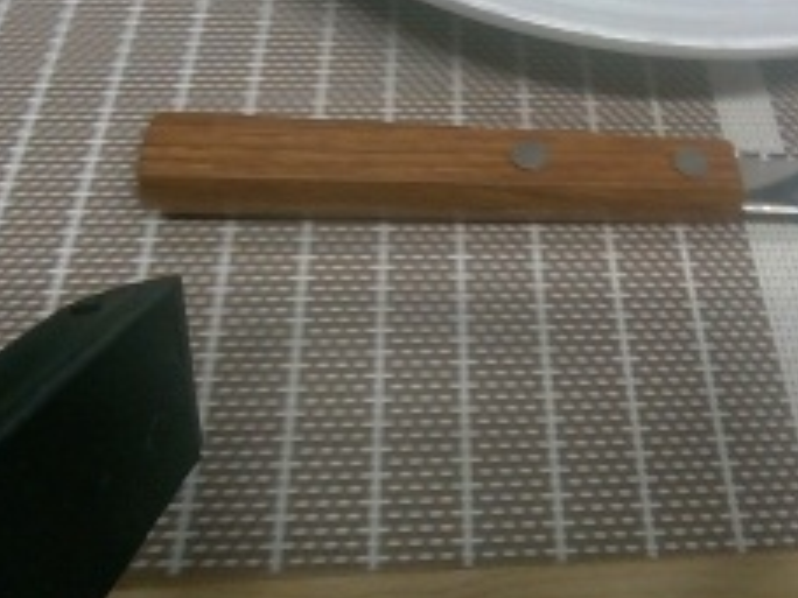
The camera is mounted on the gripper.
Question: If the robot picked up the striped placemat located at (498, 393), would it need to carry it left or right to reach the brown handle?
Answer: Left

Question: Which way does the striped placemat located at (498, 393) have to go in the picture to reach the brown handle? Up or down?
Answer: Up

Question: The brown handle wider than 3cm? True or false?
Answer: False

